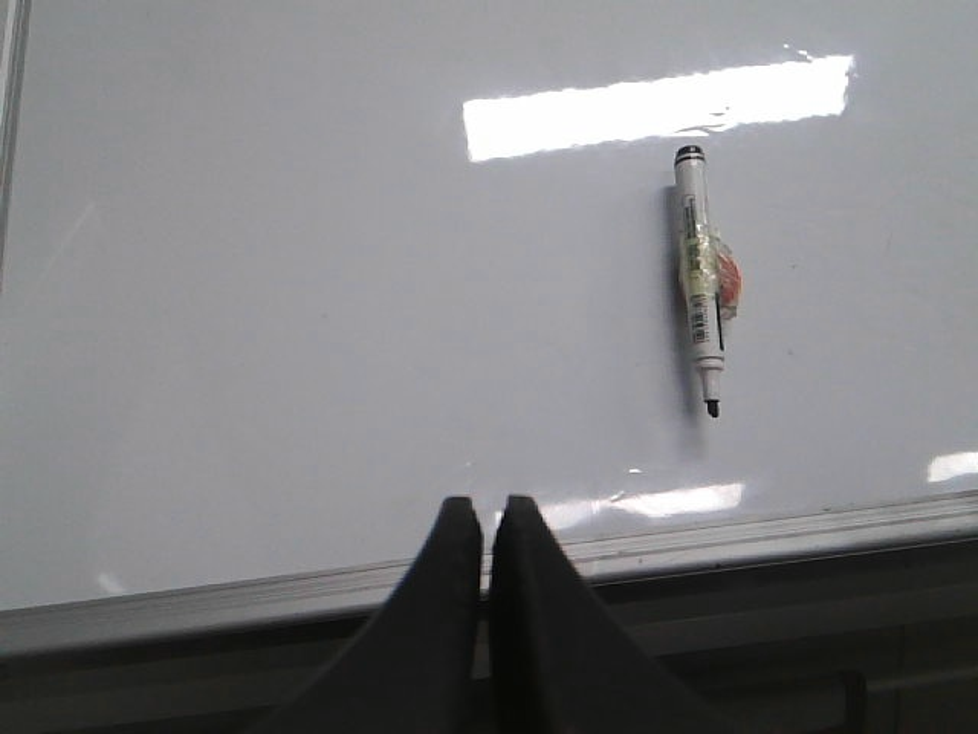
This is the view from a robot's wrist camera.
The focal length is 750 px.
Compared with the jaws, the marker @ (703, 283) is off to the right.
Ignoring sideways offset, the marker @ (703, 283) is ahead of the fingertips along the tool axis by 9.4 inches.
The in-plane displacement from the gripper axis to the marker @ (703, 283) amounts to 4.1 inches right and 1.1 inches down.
